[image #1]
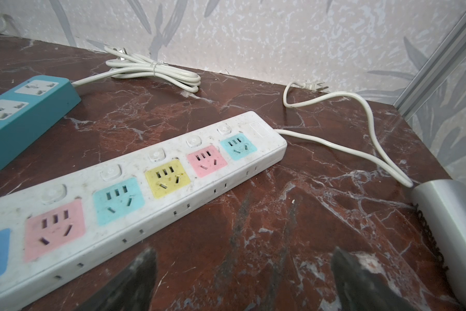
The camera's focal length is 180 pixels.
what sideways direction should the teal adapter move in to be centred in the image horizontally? right
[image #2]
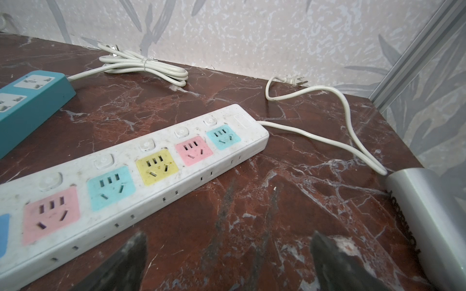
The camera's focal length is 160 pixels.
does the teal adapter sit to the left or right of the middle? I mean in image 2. left
